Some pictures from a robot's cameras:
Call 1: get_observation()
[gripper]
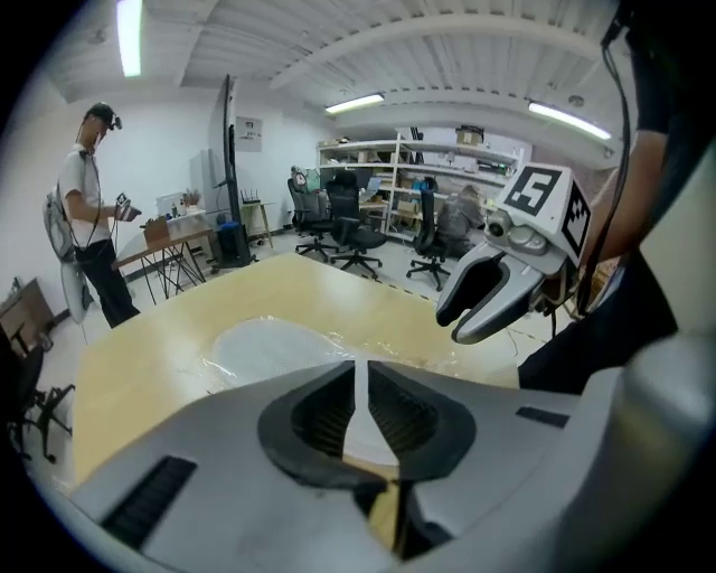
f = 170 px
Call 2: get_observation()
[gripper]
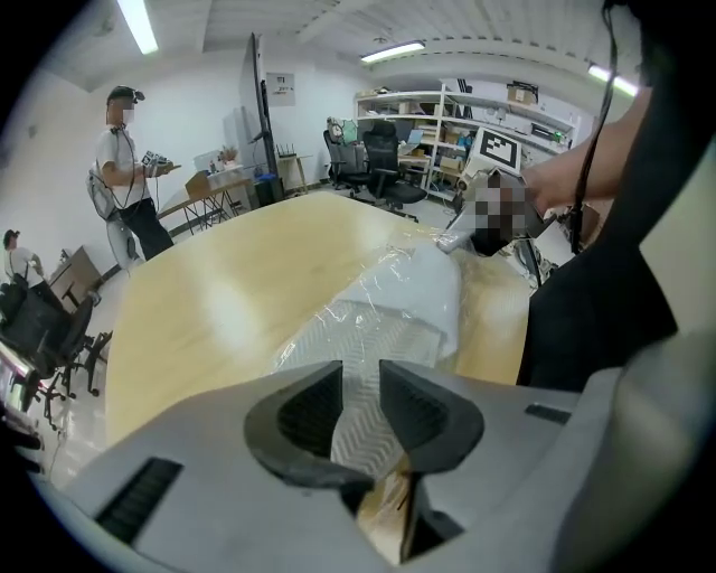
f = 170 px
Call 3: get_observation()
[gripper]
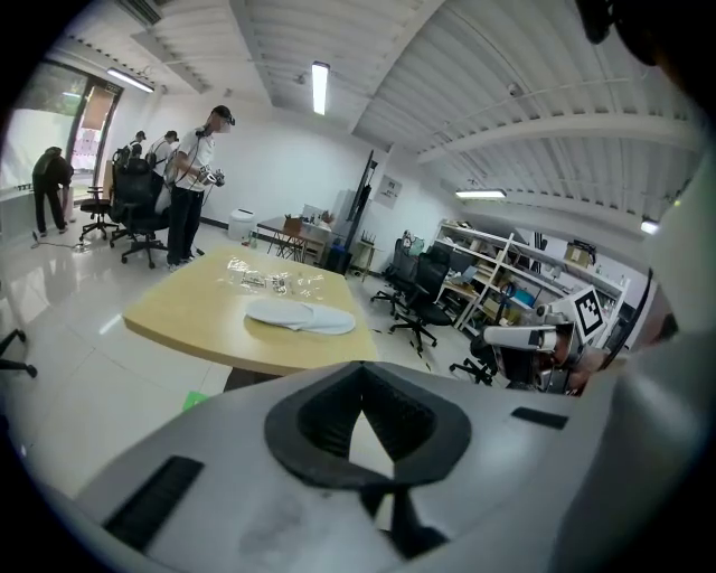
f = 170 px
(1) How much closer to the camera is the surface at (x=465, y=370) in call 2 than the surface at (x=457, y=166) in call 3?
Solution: 266 cm
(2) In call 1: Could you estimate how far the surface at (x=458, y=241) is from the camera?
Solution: roughly 167 cm
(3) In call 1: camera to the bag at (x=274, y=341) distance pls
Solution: roughly 22 cm
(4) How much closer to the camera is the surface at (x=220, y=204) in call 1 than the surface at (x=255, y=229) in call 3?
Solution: 124 cm
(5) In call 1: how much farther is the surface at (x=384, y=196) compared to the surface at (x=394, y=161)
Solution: roughly 53 cm
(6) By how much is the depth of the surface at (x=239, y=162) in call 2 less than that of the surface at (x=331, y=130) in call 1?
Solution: 170 cm
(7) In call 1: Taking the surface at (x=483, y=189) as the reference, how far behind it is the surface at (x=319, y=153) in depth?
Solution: roughly 99 cm
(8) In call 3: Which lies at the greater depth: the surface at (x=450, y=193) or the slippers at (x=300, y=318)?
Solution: the surface at (x=450, y=193)
